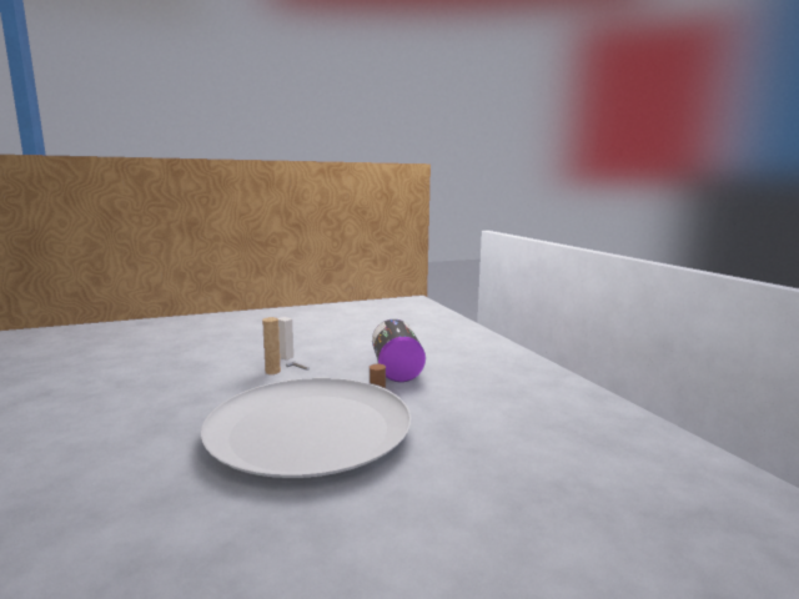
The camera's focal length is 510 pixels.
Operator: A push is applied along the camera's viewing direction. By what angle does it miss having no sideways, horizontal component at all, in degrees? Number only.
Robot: 76
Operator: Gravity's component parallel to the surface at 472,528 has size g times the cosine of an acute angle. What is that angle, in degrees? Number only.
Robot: 90
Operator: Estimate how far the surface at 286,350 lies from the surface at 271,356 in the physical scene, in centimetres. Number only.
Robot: 6.8
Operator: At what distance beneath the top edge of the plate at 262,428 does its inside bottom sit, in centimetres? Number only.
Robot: 1.6
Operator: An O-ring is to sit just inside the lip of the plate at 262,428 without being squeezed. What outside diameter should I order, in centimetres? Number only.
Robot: 24.7
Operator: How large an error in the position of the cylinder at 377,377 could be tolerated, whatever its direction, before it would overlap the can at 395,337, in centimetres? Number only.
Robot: 1.2
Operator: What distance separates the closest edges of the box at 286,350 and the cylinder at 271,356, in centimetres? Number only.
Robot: 4.2
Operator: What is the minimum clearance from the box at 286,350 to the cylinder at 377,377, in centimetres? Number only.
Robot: 19.0
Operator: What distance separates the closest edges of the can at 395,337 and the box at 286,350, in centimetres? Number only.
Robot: 13.7
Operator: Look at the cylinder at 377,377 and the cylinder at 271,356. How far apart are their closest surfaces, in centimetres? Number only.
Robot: 16.0
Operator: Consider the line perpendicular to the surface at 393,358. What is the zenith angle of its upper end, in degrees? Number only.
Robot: 90
